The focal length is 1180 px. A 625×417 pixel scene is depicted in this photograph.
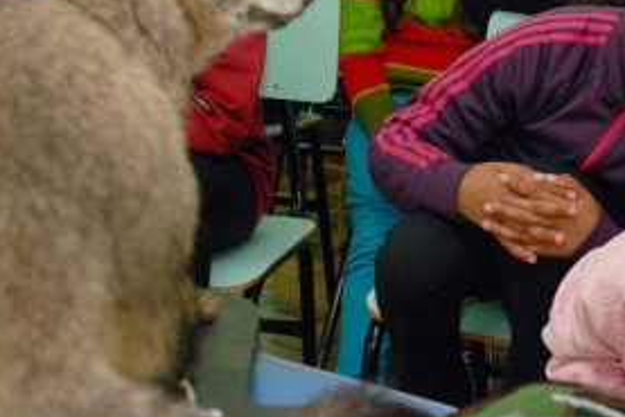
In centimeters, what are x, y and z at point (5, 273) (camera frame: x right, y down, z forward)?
(-15, 3, 60)

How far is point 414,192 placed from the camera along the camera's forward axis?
1573 millimetres

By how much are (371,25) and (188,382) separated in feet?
5.45

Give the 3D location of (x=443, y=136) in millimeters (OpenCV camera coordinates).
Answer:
(181, -100, 1623)

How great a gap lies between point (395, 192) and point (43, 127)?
3.33 ft

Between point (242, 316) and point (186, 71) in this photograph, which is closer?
point (186, 71)

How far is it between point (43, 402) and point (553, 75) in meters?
1.11

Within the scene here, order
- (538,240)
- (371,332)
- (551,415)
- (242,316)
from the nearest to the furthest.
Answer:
(551,415), (242,316), (538,240), (371,332)

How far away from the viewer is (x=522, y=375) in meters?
1.48

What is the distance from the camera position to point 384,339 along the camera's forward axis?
73.5 inches

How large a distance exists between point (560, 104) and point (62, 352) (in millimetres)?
1105

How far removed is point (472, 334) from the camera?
5.33ft

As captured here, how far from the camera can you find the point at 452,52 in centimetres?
240

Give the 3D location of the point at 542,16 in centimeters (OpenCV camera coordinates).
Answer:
(32, -27, 163)

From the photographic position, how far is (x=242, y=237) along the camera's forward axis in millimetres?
1917

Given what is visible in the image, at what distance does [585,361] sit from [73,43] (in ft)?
1.97

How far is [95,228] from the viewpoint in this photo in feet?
2.03

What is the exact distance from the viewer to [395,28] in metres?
2.43

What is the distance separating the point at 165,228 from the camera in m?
0.67

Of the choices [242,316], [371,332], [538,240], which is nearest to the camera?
[242,316]

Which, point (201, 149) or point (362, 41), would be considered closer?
point (201, 149)

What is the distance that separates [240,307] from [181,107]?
11.3 inches

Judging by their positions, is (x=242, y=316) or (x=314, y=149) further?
(x=314, y=149)
